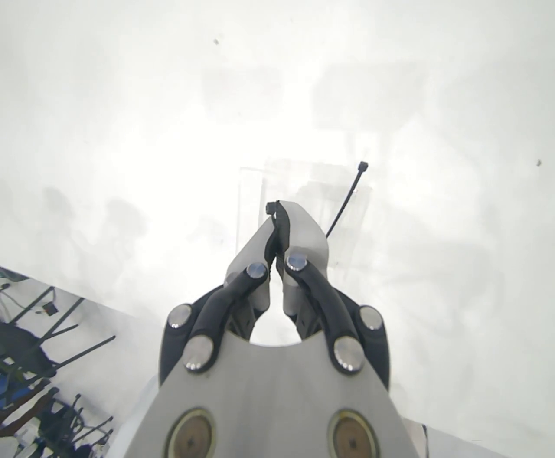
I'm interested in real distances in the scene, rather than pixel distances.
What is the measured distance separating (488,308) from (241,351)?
21.0 centimetres

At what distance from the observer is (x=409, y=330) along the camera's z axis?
187 millimetres

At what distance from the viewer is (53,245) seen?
322mm

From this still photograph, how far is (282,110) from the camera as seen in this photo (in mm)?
156

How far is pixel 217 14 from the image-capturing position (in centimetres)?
14.5

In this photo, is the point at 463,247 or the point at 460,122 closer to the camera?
the point at 460,122

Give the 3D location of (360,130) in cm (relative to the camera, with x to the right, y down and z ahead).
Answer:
(6.0, -6.6, 14.4)

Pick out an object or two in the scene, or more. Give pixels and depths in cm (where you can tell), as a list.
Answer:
- black zip tie (345, 200)
- clear block (252, 204)
- white tabletop (130, 109): 19.5 cm

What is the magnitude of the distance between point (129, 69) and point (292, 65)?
15.8 cm

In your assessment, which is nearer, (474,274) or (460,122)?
(460,122)

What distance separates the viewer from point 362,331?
6.5 centimetres

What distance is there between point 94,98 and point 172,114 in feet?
0.326

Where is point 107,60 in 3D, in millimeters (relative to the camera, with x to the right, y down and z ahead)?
(-166, -152, 183)

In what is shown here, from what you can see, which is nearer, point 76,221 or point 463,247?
point 463,247

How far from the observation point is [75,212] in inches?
10.93

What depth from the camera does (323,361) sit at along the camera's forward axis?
0.062m

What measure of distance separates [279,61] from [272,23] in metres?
0.023

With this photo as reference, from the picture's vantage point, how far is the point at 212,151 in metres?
0.186
